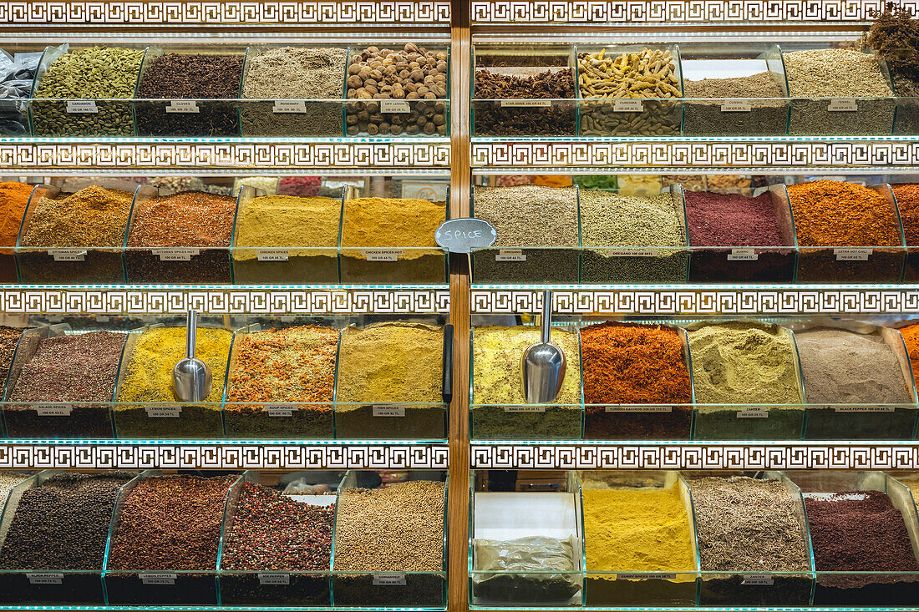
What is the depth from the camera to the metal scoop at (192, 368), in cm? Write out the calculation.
Edges: (189, 311), (194, 402)
Physical span parallel to the image plane ≈ 28.5 cm
Span in the image = √((194 − 189)² + (402 − 311)²) = 91 px
Focal length ≈ 680 px
Depth = focal length × physical span / span in the image = 680 × 28.5 / 91 = 213.0 cm
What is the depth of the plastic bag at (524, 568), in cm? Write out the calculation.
Edges: (473, 574), (580, 574)
Physical span parallel to the image plane ≈ 32.8 cm
Span in the image = 580 − 473 = 107 px
Depth = focal length × physical span / span in the image = 680 × 32.8 / 107 = 208.4 cm
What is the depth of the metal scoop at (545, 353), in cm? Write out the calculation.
Edges: (545, 290), (545, 403)
Physical span parallel to the image plane ≈ 34.8 cm
Span in the image = 403 − 290 = 113 px
Depth = focal length × physical span / span in the image = 680 × 34.8 / 113 = 209.4 cm
